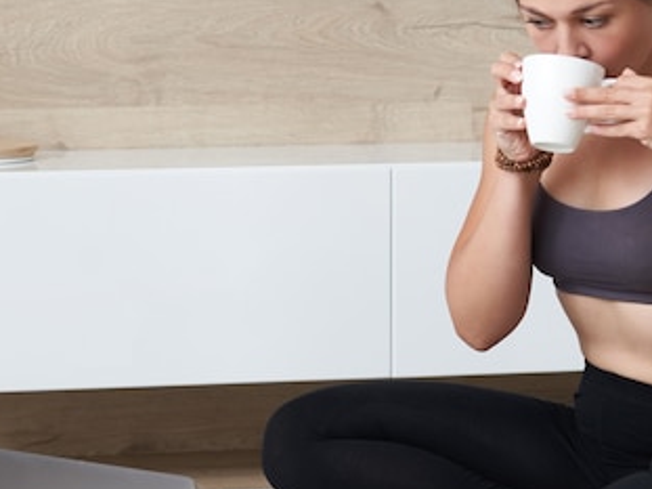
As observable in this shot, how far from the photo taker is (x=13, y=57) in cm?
371

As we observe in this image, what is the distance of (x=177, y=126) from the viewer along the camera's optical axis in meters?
3.76

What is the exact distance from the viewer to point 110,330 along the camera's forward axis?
3421 mm

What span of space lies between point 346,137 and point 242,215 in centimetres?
44

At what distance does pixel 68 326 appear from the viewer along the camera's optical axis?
341 cm

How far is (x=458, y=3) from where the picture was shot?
12.6 ft

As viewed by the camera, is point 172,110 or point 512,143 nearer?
point 512,143

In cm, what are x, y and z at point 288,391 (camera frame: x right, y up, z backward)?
(-7, -26, -388)

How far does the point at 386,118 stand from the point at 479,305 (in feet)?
4.46

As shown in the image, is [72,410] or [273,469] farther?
[72,410]

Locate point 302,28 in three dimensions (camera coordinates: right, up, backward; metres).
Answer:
(-0.04, 0.38, -3.79)

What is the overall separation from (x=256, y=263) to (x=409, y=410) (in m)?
0.82

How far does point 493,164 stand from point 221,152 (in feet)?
4.17

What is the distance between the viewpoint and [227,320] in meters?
3.46

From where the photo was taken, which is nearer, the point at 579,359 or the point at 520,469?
the point at 520,469

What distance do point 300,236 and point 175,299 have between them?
226 millimetres

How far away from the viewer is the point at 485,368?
3.54 metres

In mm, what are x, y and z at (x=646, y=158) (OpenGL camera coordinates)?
(361, 97, -2409)

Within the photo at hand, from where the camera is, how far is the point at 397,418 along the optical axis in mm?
2684

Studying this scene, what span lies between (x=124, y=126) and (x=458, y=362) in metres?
0.73

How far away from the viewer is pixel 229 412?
385cm
